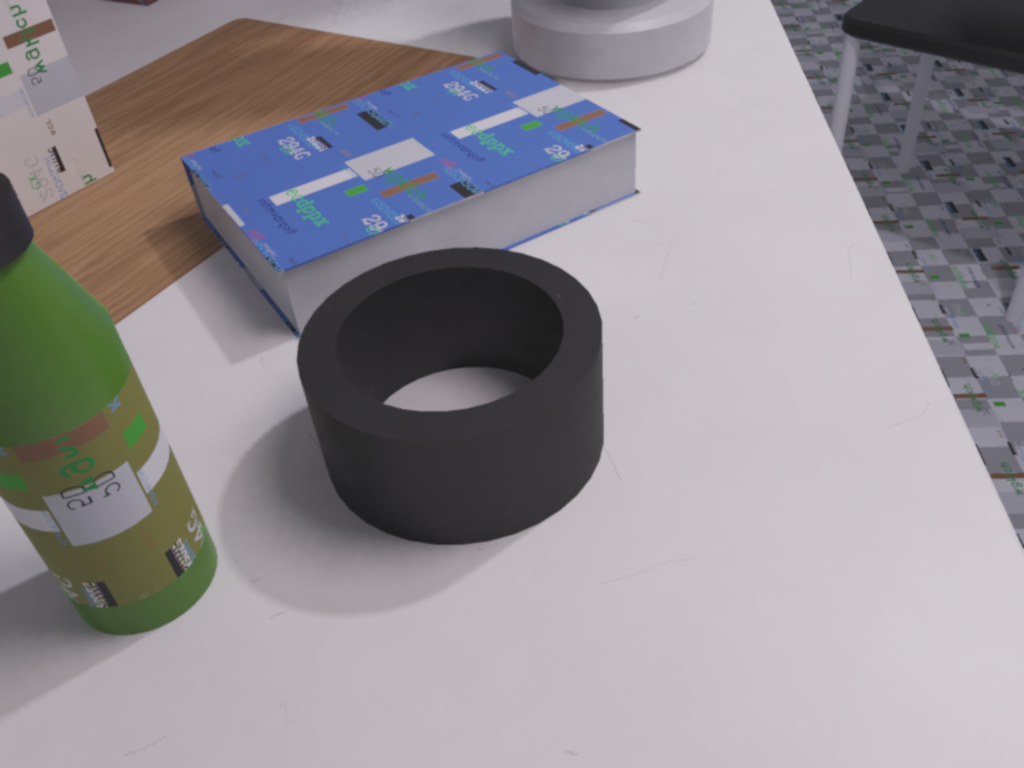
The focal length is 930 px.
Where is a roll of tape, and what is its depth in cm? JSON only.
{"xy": [467, 450], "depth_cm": 27.4}
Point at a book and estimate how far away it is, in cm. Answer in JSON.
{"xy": [410, 177], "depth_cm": 41.6}
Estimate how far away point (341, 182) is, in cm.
41.7
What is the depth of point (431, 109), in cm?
46.6
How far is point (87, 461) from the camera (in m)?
0.241
